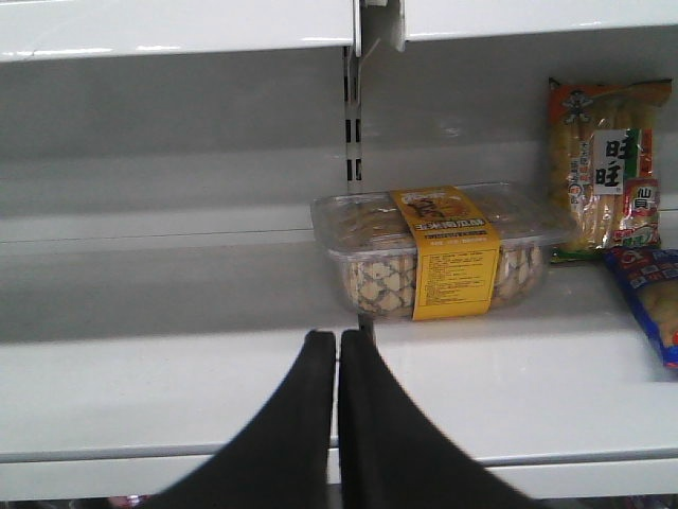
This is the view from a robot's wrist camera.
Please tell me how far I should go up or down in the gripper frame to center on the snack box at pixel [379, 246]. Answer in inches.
You'd move 4.1 inches down.
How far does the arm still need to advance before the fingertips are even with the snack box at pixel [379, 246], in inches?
It's 13.0 inches.
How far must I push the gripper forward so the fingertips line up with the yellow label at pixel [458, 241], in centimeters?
I'd say 32.7 centimeters.
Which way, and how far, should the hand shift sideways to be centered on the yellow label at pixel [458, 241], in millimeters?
107 millimeters right, approximately.
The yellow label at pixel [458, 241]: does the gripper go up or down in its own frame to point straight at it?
The gripper should go down.
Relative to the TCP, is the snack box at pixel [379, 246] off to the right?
yes
